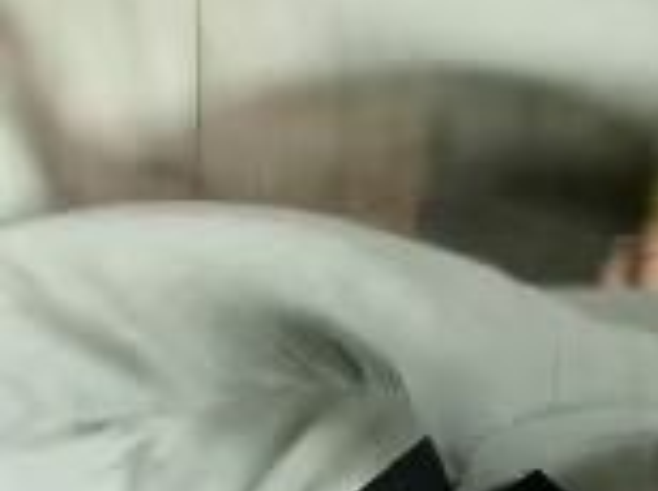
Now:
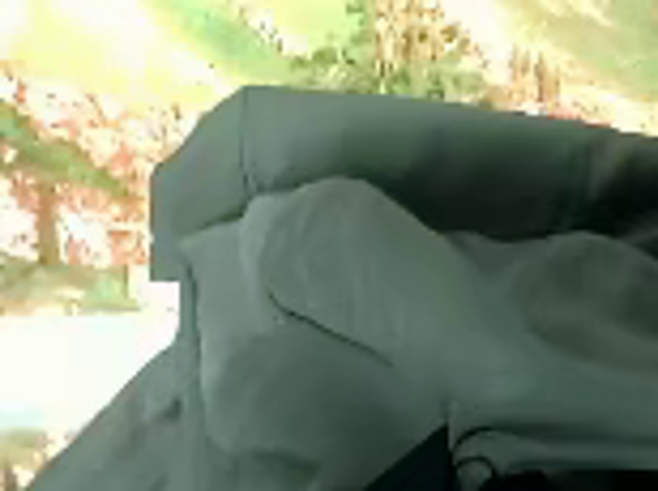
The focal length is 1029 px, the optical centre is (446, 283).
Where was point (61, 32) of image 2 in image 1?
out of view
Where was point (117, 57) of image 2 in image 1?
out of view
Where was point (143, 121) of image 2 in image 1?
out of view
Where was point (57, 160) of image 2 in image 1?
out of view
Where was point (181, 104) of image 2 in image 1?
out of view
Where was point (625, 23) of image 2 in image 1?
out of view
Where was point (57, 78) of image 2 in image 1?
out of view
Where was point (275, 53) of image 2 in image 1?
out of view
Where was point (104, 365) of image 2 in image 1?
out of view
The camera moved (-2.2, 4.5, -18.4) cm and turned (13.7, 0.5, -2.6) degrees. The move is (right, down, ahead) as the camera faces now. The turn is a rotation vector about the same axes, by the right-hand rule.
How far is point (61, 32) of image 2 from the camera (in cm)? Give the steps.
Same point in image 1: out of view, so can't triangulate
Depth by eye ≈ 43.3 cm
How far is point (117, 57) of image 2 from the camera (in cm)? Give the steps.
Same point in image 1: out of view, so can't triangulate
Depth by eye ≈ 43.7 cm
